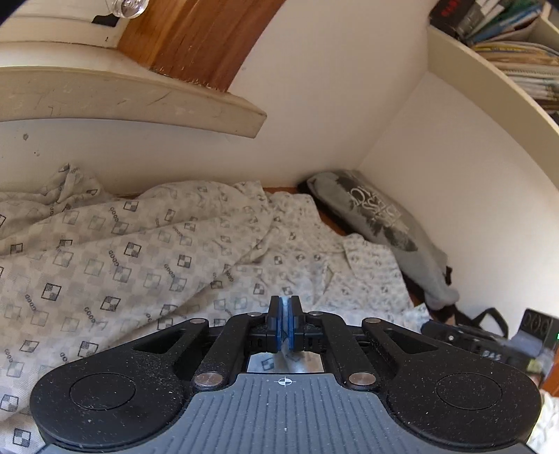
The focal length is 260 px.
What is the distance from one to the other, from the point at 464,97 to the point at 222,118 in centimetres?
67.6

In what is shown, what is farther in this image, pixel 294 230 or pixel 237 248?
pixel 294 230

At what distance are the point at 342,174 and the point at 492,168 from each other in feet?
1.427

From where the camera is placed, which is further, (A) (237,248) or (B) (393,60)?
(B) (393,60)

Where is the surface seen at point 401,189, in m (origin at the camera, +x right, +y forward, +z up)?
(0.313, 0.632, 0.123)

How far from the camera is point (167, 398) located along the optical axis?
0.158 ft

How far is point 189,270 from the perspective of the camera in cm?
15.4

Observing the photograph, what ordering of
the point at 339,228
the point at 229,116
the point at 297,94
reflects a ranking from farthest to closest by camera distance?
1. the point at 339,228
2. the point at 297,94
3. the point at 229,116

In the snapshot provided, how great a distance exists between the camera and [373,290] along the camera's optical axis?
0.961 feet

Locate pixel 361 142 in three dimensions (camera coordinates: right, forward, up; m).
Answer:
(0.179, 0.550, 0.216)

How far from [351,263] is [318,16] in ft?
0.960

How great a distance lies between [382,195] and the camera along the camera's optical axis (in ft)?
1.833

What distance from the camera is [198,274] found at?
0.158m

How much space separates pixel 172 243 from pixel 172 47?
133mm

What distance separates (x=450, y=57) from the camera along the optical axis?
38.2cm

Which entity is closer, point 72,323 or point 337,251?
point 72,323

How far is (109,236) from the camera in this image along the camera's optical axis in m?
0.127

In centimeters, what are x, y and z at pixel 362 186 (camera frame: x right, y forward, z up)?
(16.6, 52.2, 10.5)

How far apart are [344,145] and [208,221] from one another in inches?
15.17

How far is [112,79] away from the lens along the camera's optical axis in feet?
0.303

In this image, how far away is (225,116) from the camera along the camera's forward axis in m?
0.178

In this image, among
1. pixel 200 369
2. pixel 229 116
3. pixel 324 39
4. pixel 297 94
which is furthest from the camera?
pixel 297 94

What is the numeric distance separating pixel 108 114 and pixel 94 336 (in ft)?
0.383
